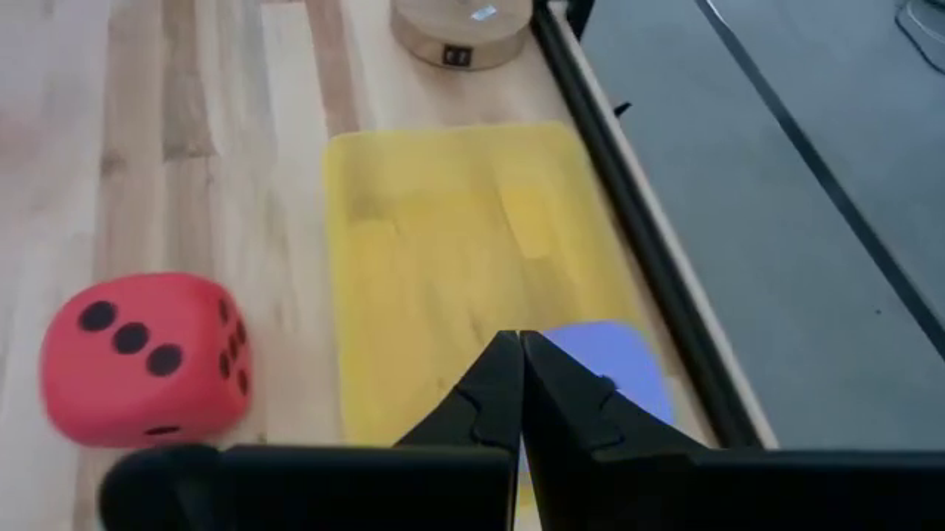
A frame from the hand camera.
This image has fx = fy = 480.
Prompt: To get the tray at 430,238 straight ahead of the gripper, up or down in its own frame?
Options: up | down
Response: down

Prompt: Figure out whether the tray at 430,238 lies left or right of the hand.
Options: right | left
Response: left

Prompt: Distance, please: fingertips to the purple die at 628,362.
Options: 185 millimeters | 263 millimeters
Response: 185 millimeters

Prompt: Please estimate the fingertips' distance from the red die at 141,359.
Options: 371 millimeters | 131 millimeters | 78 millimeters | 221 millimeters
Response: 221 millimeters

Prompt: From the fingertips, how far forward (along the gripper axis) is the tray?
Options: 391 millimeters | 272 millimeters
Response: 272 millimeters

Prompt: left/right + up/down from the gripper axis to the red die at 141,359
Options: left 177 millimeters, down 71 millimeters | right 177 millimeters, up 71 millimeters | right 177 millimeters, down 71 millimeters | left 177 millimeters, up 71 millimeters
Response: left 177 millimeters, down 71 millimeters

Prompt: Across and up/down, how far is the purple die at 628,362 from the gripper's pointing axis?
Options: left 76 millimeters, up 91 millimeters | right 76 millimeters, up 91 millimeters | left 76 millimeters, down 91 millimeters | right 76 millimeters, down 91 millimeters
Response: right 76 millimeters, down 91 millimeters

